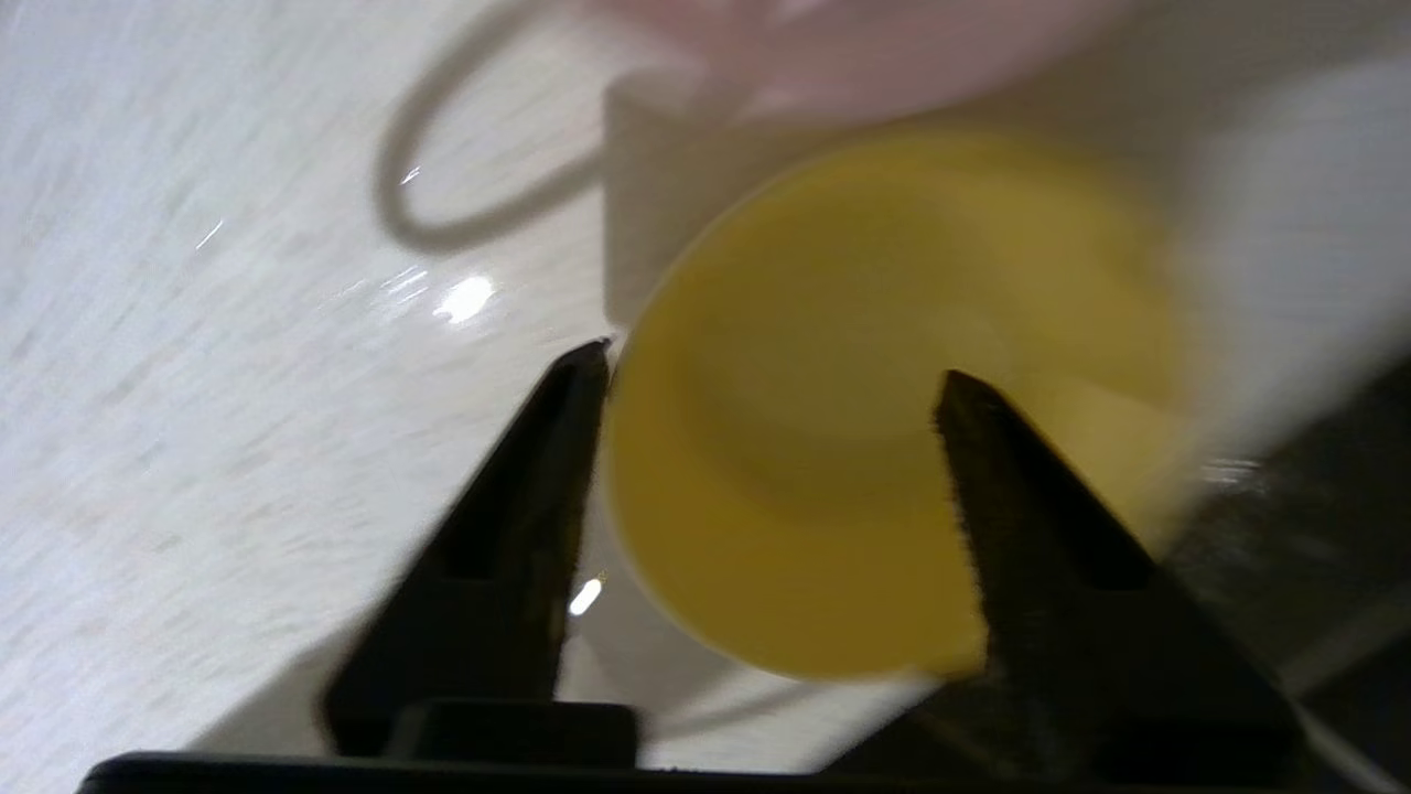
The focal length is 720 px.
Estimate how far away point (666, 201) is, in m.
0.17
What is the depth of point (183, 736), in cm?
22.3
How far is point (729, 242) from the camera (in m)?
0.17
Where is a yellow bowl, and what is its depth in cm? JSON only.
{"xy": [948, 249], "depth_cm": 17.5}
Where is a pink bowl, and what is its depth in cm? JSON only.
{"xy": [840, 58], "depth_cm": 15.9}
